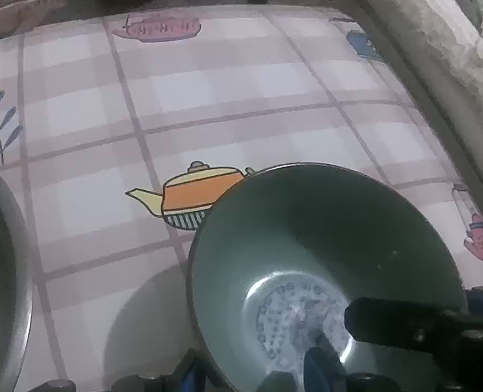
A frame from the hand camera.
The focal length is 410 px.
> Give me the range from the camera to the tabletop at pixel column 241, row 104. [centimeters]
28.3
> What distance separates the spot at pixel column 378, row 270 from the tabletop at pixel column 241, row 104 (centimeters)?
15.5
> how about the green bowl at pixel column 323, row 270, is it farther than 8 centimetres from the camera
Yes.
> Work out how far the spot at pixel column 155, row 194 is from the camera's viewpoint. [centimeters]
22.9
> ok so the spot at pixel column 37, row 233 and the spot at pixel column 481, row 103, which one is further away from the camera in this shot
spot at pixel column 481, row 103
